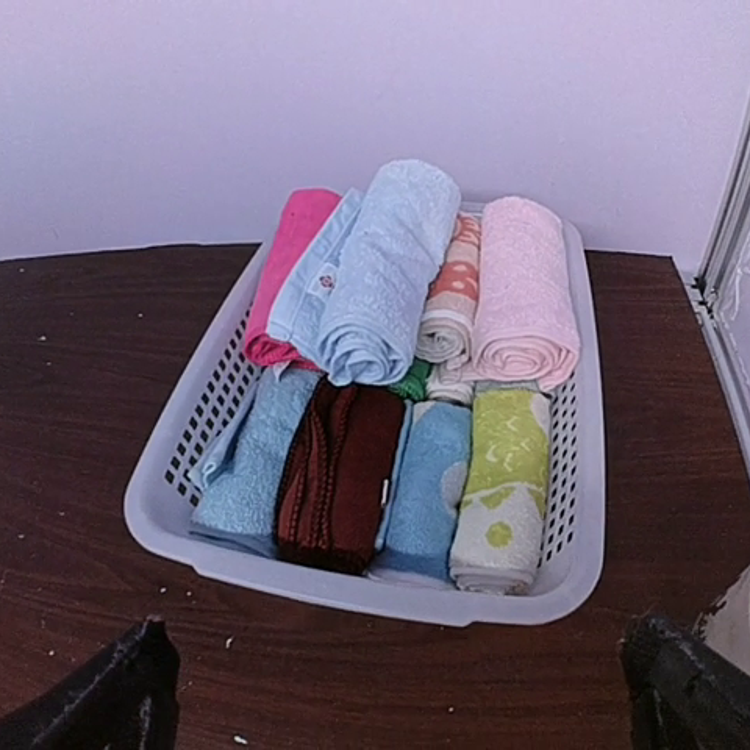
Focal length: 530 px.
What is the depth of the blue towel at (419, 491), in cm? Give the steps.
Real size ≈ 4.0 cm
Edges: (395, 488), (460, 498)
Apparent size = √((460 - 395)² + (498 - 488)²) = 66 px
Depth = focal length · real size / apparent size = 530 · 4.0 / 66 = 32.1 cm
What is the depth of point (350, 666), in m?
0.303
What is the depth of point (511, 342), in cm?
32.5
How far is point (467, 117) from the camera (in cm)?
48.5
